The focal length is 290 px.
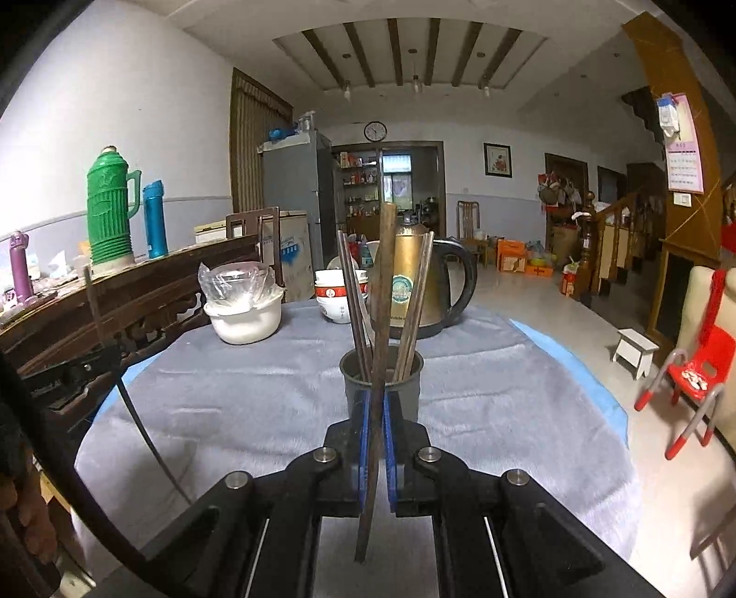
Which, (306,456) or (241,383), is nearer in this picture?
(306,456)

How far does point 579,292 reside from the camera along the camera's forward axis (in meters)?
2.54

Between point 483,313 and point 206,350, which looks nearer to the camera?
point 206,350

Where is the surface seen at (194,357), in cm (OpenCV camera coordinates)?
(-35.2, 11.2, 49.2)

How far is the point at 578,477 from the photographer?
7.37 inches

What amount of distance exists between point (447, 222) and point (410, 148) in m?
1.39

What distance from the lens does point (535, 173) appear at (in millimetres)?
3917

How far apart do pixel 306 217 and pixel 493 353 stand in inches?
97.40

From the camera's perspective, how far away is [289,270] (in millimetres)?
2232

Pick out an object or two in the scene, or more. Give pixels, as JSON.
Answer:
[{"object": "brown chopstick", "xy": [383, 294]}, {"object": "red chair", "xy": [697, 373]}, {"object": "holder", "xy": [407, 397]}]

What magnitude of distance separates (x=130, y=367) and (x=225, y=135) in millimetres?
2477

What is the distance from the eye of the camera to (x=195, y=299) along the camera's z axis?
688mm

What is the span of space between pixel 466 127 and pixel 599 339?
151.05 inches

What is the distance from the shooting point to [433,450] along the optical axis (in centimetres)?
7.6

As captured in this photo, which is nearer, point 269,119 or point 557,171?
point 269,119

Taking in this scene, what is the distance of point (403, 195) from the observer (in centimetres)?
469.9

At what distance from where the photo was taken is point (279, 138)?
264.2cm

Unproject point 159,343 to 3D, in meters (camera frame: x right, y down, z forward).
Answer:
(-0.499, 0.093, 0.541)
